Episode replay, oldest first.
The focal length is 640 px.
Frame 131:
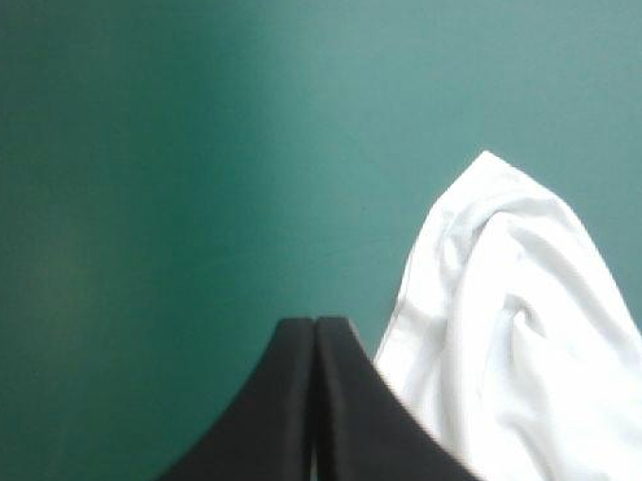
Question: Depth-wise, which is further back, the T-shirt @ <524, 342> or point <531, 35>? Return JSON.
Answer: {"value": "point <531, 35>"}

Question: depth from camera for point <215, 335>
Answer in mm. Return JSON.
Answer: {"value_mm": 420}

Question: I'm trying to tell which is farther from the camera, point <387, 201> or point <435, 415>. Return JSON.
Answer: {"value": "point <387, 201>"}

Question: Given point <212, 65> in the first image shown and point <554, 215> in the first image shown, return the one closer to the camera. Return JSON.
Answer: {"value": "point <554, 215> in the first image shown"}

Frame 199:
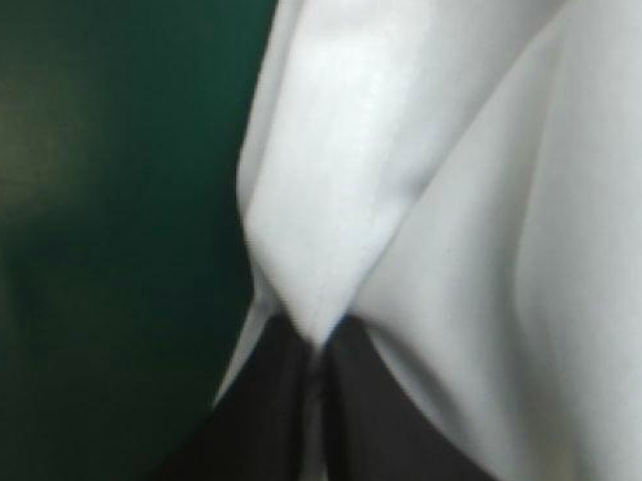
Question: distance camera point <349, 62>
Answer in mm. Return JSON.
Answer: {"value_mm": 104}

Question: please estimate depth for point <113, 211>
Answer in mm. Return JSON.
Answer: {"value_mm": 105}

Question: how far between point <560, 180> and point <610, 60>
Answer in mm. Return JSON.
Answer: {"value_mm": 20}

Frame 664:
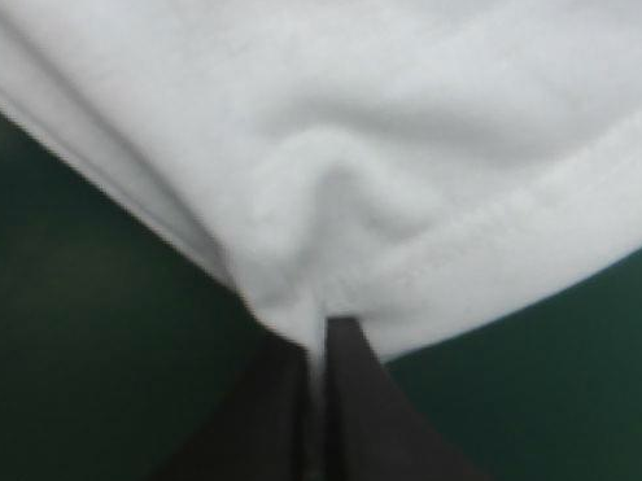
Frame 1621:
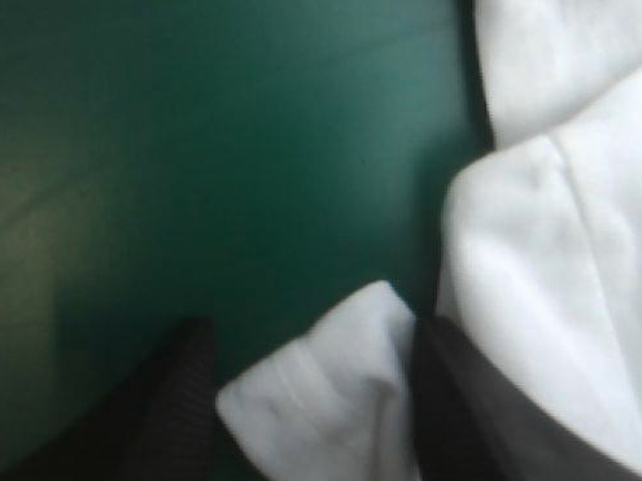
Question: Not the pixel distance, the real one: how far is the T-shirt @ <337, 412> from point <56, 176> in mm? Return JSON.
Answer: {"value_mm": 65}

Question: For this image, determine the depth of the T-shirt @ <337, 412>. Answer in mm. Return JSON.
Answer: {"value_mm": 117}

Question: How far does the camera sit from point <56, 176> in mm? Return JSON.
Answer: {"value_mm": 114}

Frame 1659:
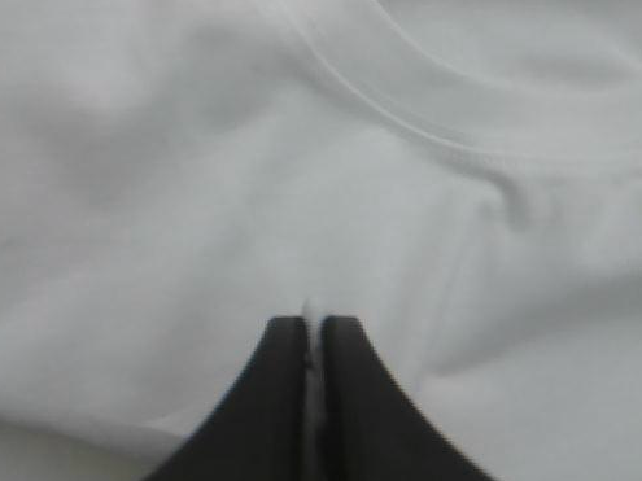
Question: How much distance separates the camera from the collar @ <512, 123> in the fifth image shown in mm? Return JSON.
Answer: {"value_mm": 174}

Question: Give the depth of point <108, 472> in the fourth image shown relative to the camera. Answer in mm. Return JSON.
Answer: {"value_mm": 71}

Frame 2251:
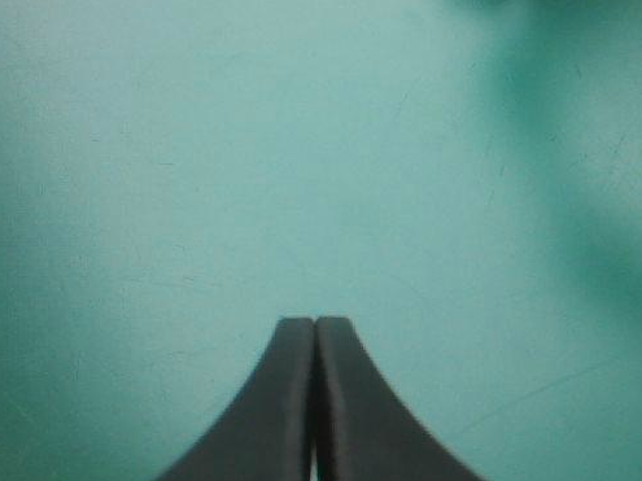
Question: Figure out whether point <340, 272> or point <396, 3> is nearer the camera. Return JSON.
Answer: {"value": "point <340, 272>"}

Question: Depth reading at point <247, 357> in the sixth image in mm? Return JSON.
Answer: {"value_mm": 354}

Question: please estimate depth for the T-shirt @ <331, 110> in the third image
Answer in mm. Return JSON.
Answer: {"value_mm": 117}

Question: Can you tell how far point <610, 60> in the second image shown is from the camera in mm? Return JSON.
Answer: {"value_mm": 99}

